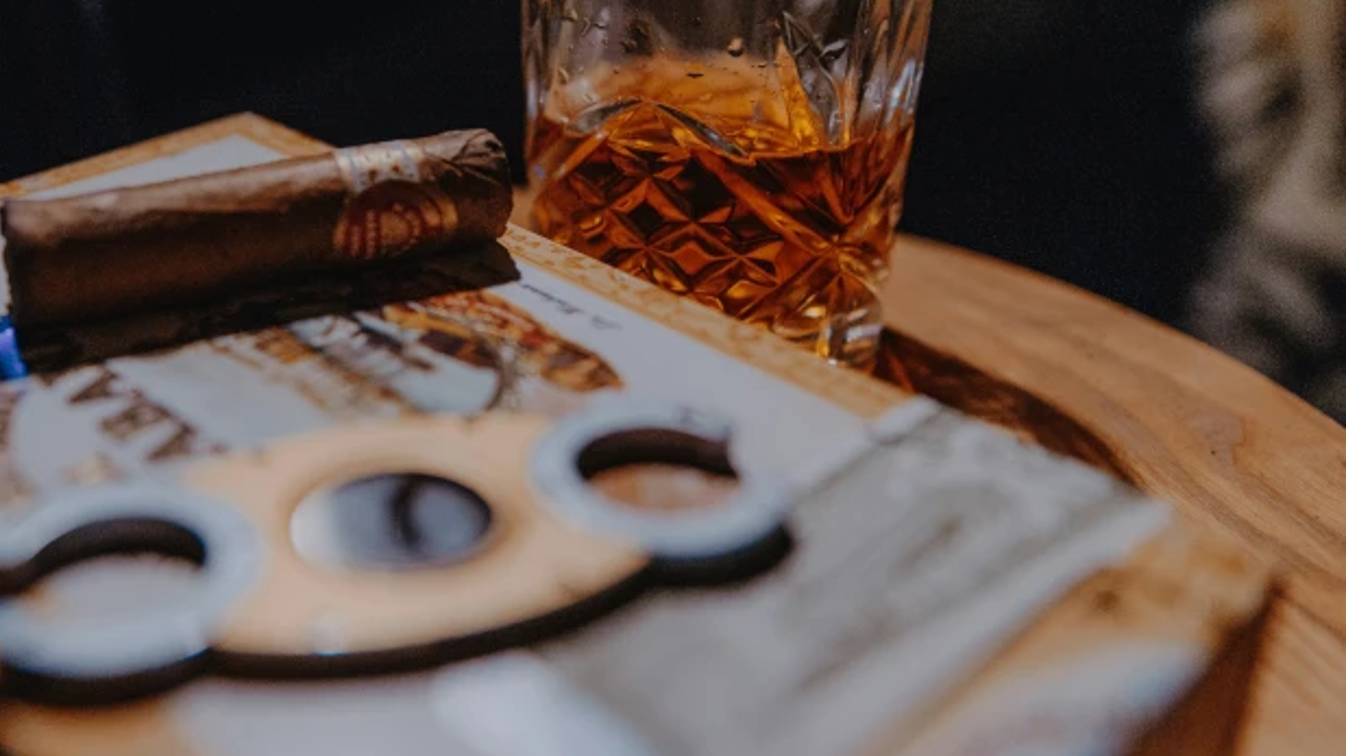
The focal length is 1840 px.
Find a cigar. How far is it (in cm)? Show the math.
Position in the image: (251, 227)
Endpoints: (7, 271), (508, 179)
Span in pixels = √((508 - 7)² + (271 - 179)²) = 509 px
Real span ≈ 8.3 cm
Distance from the camera = focal length × real span / span in pixels = 1840 × 8.3 / 509 = 30.0 cm
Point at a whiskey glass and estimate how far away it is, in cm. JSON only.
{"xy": [728, 72], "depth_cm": 36.1}
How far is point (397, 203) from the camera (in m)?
0.308
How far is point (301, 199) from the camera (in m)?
0.301
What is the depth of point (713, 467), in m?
0.263
